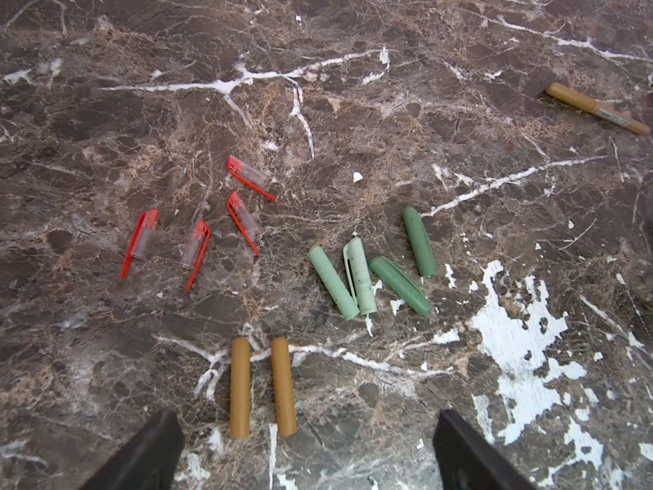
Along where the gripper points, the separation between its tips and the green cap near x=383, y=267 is 6.4 inches.
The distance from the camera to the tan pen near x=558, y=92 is 14.1 inches.
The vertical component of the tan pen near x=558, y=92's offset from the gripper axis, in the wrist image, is 2.9 inches up.
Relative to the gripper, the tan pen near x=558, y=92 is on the right.
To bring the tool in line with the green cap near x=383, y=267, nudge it right.
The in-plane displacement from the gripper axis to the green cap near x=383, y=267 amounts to 2.7 inches right and 1.7 inches down.
